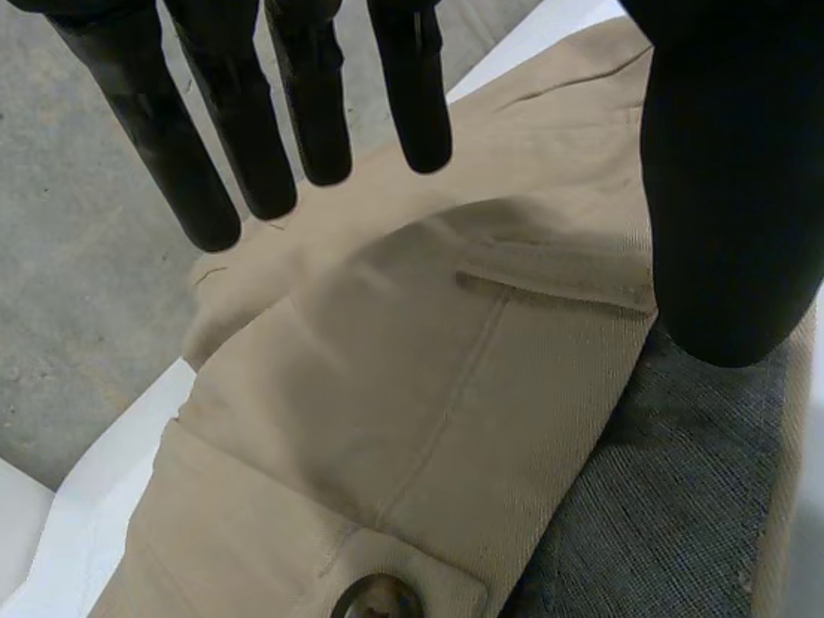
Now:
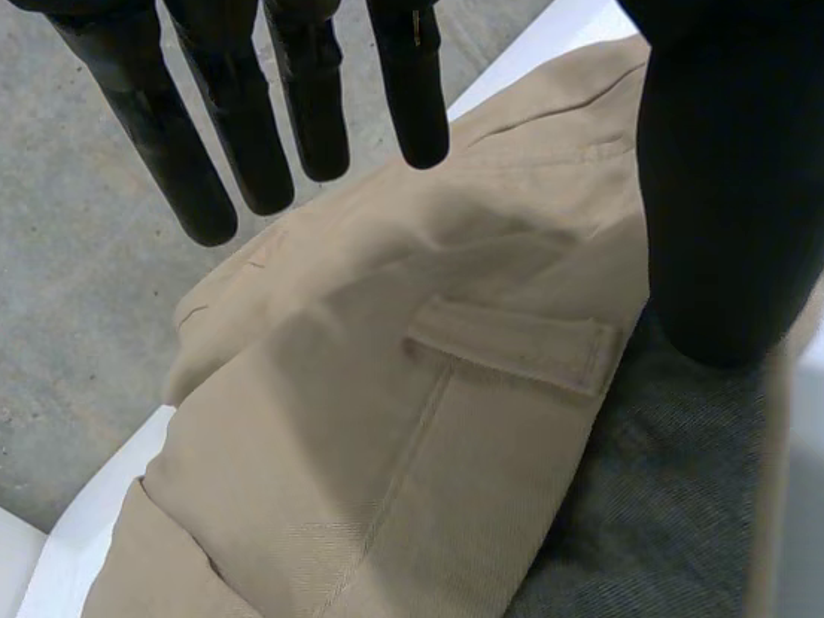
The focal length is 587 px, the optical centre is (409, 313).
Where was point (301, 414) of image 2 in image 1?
[354, 344]
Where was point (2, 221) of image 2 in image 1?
[14, 180]
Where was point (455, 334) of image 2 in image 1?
[505, 267]
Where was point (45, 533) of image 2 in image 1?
[53, 491]
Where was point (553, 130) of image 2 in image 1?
[582, 95]
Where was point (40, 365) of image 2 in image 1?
[50, 325]
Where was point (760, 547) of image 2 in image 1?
[793, 417]
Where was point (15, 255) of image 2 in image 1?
[27, 215]
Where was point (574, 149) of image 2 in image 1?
[603, 112]
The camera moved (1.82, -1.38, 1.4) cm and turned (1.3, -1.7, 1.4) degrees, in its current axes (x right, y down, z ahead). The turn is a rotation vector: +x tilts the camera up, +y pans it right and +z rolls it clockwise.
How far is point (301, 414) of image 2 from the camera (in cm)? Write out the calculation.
Match in image 1: (354, 344)
Lens distortion: small
Corrected for the turn = (354, 344) rotated by (-1.3, 1.7, -1.4) degrees = (372, 358)
Disparity in x = 372 - 301 = 71 px
Pixels from centre = 372 - 409 = -37 px
Depth = (focal length · move right - pixels from centre · move ahead) / disparity = (587 · 1.82 - (-37) · 1.4) / 71 = (1068.34 - (-51.8)) / 71 = 1120.14 / 71 = 15.8 cm
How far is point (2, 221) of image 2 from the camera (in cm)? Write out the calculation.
Match in image 1: (14, 180)
Lens distortion: small
Corrected for the turn = (14, 180) rotated by (-1.3, 1.7, -1.4) degrees = (38, 206)
Disparity in x = 38 - 2 = 36 px
Pixels from centre = 38 - 409 = -371 px
Depth = (focal length · move right - pixels from centre · move ahead) / disparity = (587 · 1.82 - (-371) · 1.4) / 36 = (1068.34 - (-519.4)) / 36 = 1587.74 / 36 = 44.1 cm
